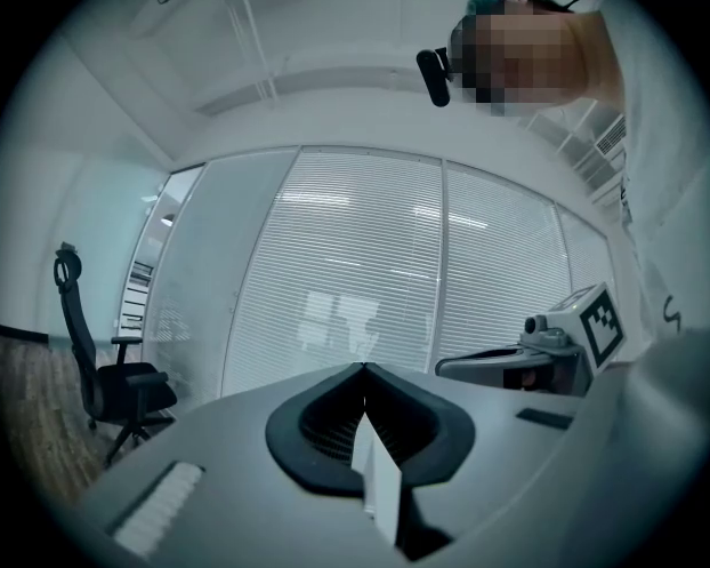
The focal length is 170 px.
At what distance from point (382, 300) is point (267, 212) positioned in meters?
0.94

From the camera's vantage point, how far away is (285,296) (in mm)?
904

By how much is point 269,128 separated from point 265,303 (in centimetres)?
171.2

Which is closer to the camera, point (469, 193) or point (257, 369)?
point (257, 369)

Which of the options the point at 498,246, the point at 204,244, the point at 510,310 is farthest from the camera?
the point at 204,244

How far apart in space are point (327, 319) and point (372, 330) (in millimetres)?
236

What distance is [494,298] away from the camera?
806 millimetres

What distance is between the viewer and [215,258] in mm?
1007

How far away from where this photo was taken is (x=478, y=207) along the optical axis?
0.93 m

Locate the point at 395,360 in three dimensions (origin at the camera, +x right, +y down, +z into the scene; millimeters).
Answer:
(196, 375, 789)

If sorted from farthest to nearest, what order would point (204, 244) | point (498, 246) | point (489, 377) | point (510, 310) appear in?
1. point (204, 244)
2. point (498, 246)
3. point (510, 310)
4. point (489, 377)

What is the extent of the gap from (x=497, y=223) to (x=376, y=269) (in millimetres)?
878

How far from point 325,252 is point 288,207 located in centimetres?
43.6

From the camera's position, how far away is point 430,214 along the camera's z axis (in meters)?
0.94

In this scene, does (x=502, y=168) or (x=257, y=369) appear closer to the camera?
(x=257, y=369)

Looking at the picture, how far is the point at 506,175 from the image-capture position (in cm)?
92.7

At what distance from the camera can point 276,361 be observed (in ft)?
2.73

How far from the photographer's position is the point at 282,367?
0.82 metres

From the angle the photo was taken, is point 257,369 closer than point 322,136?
Yes

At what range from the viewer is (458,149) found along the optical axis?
96.2 centimetres

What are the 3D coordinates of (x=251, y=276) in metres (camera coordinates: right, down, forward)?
(-0.622, -0.045, 0.949)

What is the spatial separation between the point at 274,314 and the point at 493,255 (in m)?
1.31

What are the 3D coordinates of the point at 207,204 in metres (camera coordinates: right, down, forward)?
(-1.290, -0.685, 1.146)
